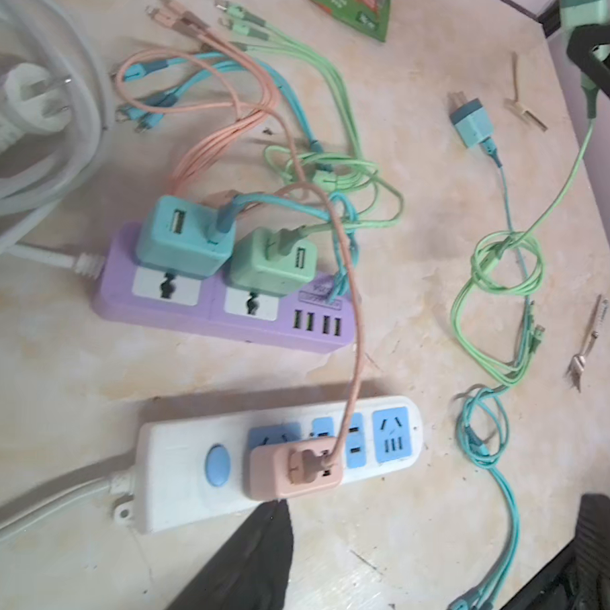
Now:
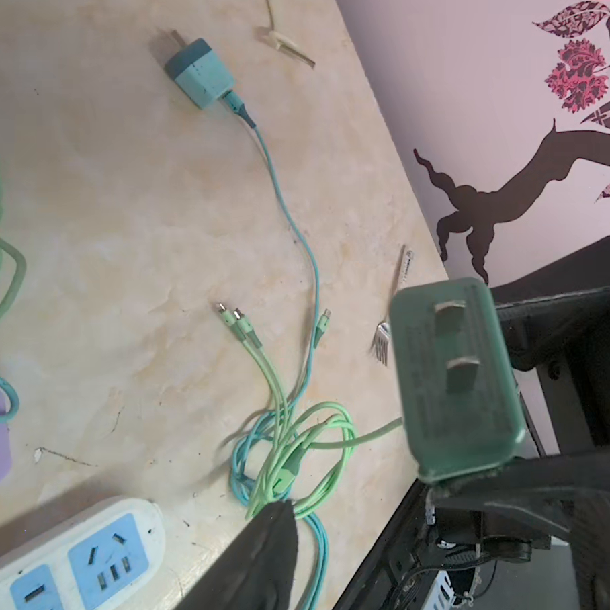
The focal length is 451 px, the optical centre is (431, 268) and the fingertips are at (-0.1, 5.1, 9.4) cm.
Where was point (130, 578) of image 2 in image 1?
[400, 454]
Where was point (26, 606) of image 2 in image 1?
[348, 436]
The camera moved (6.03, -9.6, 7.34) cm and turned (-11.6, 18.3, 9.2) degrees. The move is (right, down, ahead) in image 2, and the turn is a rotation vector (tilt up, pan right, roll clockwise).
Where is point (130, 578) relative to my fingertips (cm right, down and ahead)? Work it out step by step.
In image 1: (400, 454)
Lens distortion: small
Corrected for the turn = (400, 454) rotated by (11.6, -18.3, -9.2) degrees = (278, 376)
Disparity in y = 376 − 578 = -202 px
Pixels from centre = 376 − 268 = 108 px
Depth = (focal length × move down − pixels from centre × move ahead) / disparity = (451 × (-9.6) − 108 × 7.34) / (-202) = (-4329.6 − 792.72) / (-202) = -5122.32 / (-202) = 25.4 cm
Right of the camera ≈ -17.0 cm
Down from the camera ≈ 16.4 cm
Offset = (right, down, depth) − fingertips = (-17.0, 16.4, 25.4) − (-0.1, 5.1, 9.4) = (-16.9, 11.3, 16.0) cm
If I closed now, would that point be between the fingertips? no
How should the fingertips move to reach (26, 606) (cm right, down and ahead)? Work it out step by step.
In image 1: (348, 436)
Lens distortion: small
Corrected for the turn = (348, 436) rotated by (11.6, -18.3, -9.2) degrees = (218, 373)
Disparity in y = 373 − 606 = -233 px
Pixels from centre = 373 − 268 = 105 px
Depth = (focal length × move down − pixels from centre × move ahead) / disparity = (451 × (-9.6) − 105 × 7.34) / (-233) = (-4329.6 − 770.7) / (-233) = -5100.3 / (-233) = 21.9 cm
Right of the camera ≈ -19.7 cm
Down from the camera ≈ 15.4 cm
Offset = (right, down, depth) − fingertips = (-19.7, 15.4, 21.9) − (-0.1, 5.1, 9.4) = (-19.6, 10.3, 12.5) cm
If I closed now, would that point be between the fingertips? no
